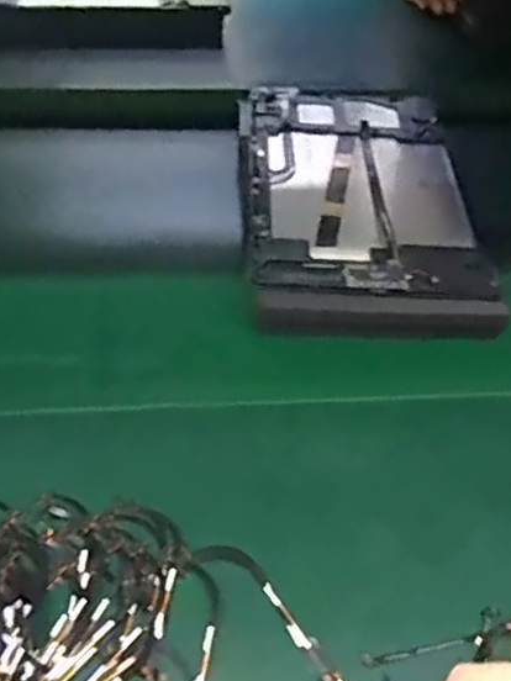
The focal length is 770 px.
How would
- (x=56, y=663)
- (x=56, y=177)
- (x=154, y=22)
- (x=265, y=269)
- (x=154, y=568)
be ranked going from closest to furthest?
1. (x=56, y=663)
2. (x=154, y=568)
3. (x=265, y=269)
4. (x=56, y=177)
5. (x=154, y=22)

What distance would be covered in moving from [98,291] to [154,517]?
211mm

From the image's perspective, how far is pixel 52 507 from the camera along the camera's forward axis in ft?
1.237

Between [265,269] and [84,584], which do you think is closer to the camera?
[84,584]

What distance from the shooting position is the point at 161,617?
34.1cm

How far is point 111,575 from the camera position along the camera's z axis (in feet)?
1.158

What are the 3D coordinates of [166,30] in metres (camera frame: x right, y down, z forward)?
(-0.087, -0.299, 0.747)

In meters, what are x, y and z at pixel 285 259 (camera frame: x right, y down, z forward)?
(0.019, -0.051, 0.490)

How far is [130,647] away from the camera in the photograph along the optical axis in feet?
1.082

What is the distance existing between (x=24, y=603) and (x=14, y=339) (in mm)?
195

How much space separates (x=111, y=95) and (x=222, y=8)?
0.169 metres

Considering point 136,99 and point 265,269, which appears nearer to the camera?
point 265,269

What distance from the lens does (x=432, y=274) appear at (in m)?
0.488

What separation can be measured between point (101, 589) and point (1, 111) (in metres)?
0.433

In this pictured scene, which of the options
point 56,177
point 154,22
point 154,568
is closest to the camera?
point 154,568

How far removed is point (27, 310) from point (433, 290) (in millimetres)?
265

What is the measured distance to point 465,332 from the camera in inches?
18.63

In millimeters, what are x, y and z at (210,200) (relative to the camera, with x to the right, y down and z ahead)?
(-38, -118, 650)

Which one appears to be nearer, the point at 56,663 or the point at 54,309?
the point at 56,663

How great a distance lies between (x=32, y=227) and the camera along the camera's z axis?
24.61 inches

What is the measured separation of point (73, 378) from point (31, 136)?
10.64 inches

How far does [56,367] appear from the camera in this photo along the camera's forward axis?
465 mm

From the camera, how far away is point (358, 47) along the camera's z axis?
80.1 centimetres
